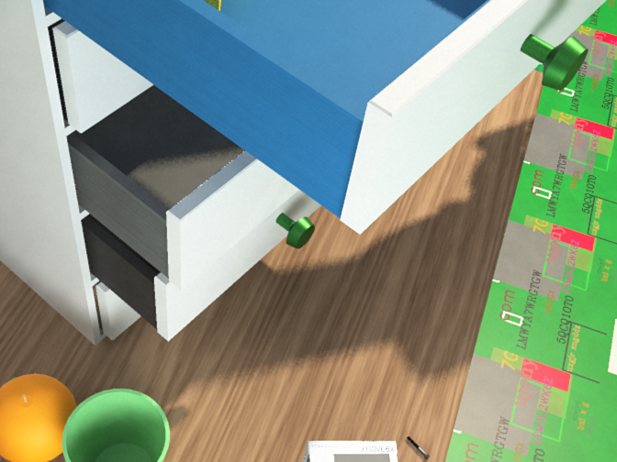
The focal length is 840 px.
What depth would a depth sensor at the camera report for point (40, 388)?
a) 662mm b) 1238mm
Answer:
a
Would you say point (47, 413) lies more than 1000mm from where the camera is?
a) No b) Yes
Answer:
a
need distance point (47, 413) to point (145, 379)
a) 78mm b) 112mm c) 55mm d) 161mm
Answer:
b
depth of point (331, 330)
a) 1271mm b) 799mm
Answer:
b
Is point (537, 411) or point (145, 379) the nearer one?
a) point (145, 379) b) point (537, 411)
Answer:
a
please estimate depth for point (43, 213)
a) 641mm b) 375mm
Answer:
a
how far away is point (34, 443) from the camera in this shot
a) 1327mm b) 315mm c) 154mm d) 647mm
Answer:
d
